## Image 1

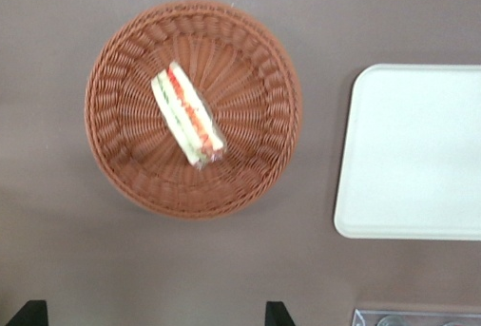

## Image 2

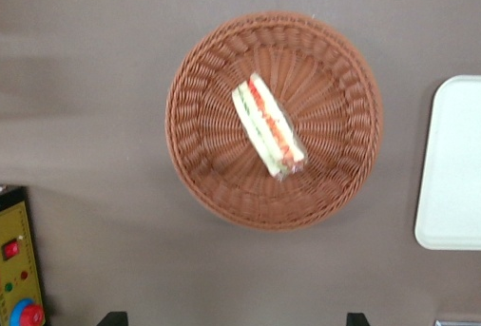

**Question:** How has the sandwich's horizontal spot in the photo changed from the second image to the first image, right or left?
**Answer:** left

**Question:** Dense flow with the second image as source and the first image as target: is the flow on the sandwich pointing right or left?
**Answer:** left

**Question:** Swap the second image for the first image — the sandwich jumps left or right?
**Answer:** left

